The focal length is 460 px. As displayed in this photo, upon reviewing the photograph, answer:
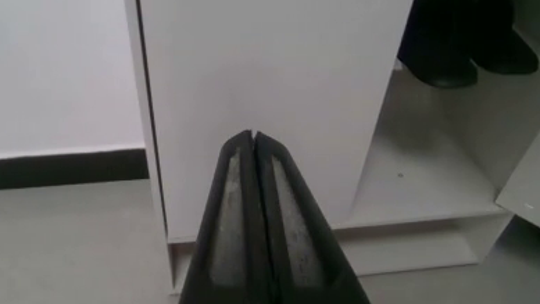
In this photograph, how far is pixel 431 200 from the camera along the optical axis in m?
0.657

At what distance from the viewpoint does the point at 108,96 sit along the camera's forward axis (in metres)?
0.693

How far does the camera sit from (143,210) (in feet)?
2.466

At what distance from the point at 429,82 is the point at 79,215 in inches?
22.19

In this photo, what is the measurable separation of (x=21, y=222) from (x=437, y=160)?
667 millimetres

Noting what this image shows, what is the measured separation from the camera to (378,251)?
0.713 m

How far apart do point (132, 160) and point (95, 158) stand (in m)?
0.063

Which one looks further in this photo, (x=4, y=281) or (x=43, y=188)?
(x=43, y=188)

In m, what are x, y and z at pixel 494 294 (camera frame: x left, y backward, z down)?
(-0.329, -0.709, 0.212)

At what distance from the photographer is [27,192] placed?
75.7 centimetres

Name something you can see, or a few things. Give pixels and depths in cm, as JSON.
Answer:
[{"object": "black slippers", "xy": [468, 29], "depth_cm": 56.3}]

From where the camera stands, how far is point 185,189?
48.4cm

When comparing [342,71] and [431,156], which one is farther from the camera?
[431,156]

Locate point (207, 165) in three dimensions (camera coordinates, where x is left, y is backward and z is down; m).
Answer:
(0.065, -0.469, 0.014)

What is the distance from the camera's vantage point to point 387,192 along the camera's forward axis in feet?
2.168

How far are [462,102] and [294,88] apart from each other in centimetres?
40.7

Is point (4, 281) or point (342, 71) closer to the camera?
point (342, 71)

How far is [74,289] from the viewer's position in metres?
0.642
